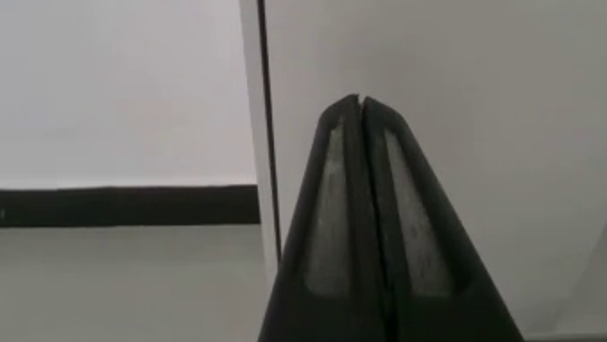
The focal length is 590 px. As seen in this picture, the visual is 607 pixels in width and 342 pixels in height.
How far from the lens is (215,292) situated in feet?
2.60

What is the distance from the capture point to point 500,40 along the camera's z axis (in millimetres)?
335

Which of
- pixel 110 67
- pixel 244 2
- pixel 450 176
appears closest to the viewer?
pixel 244 2

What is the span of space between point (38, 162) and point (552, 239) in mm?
649

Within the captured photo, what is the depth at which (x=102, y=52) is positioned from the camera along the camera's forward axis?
683 mm

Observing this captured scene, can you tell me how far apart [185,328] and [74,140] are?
0.28 meters

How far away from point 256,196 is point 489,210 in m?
0.44

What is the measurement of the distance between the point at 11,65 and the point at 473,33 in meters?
0.57

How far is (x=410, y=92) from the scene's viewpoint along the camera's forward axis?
357 millimetres

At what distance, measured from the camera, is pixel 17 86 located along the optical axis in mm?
717

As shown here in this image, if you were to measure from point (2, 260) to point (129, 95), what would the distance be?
1.048 ft

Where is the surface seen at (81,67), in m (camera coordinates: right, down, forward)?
(-0.262, -0.124, 0.695)

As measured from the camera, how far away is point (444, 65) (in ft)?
1.14

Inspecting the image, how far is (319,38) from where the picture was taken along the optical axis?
0.33 m

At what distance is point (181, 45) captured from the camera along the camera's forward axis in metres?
0.68

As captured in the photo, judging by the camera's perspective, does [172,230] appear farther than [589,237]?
Yes

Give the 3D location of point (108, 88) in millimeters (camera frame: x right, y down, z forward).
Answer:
(-237, -101, 718)

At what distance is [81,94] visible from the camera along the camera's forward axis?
0.72 m

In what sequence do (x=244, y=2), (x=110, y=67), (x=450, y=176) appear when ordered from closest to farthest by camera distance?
(x=244, y=2), (x=450, y=176), (x=110, y=67)

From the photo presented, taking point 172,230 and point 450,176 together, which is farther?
point 172,230

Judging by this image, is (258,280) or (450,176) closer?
(450,176)

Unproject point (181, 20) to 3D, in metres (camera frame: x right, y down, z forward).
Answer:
(-0.136, -0.169, 0.654)
